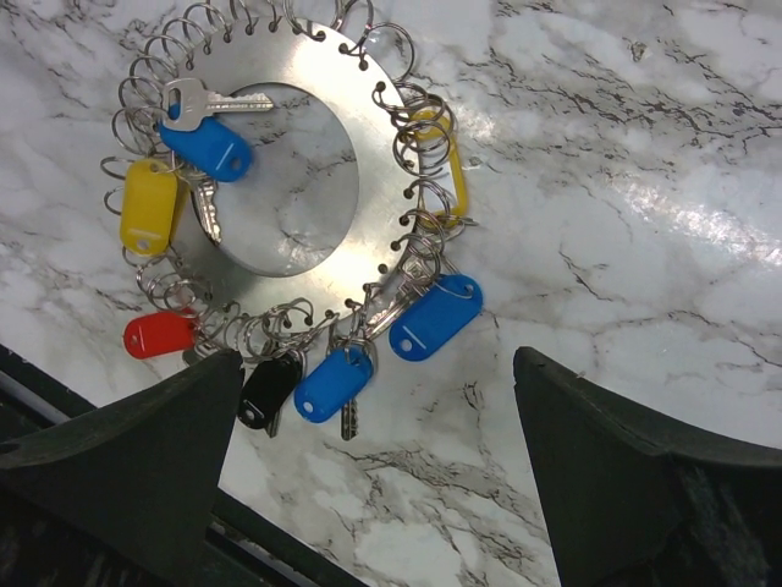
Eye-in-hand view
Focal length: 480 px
Is the blue key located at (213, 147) misaligned with the gripper's forward direction by a distance of more than 3.6 centimetres?
Answer:
Yes
If the robot moves its gripper to the right, does the gripper move away from the yellow tag located at (150, 182)?
Answer:
Yes
Is the red tag located at (161, 333) placed to the left of the hand?
Answer:
Yes
